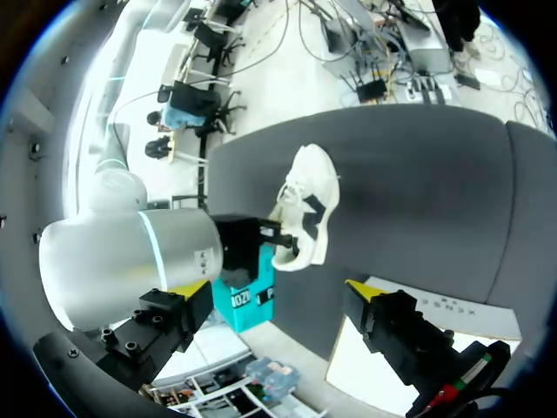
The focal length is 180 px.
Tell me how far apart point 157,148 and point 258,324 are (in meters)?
2.911

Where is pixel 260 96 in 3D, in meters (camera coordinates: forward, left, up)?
(1.762, 0.218, 1.332)

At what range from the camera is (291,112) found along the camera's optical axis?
144.5 centimetres

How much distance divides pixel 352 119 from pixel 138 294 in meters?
0.452

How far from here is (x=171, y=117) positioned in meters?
1.717

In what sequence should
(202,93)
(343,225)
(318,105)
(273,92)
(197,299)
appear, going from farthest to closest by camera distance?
(202,93)
(273,92)
(318,105)
(343,225)
(197,299)

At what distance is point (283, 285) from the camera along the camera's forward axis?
559mm

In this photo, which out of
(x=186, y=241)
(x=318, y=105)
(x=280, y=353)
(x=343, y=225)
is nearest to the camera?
(x=186, y=241)

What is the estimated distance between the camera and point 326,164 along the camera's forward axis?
1.256 feet

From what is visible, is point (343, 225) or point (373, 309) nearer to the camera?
point (373, 309)

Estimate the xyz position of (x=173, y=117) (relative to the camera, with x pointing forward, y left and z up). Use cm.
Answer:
(173.5, 129.0, 116.8)

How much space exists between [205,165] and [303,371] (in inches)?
137.18

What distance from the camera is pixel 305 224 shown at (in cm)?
38.0

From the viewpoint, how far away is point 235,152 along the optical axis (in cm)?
72.2

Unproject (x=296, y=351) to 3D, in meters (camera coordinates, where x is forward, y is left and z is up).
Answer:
(1.659, -0.185, -1.555)

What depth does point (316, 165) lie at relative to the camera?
38.0 cm

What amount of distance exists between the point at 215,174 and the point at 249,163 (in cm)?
33.3

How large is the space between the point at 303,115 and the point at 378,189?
1.288 m

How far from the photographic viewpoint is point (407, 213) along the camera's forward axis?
0.280 m

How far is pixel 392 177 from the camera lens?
298 millimetres

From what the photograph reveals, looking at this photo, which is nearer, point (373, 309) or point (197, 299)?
point (373, 309)

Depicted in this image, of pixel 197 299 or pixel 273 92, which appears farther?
pixel 273 92

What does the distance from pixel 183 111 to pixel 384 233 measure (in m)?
2.291
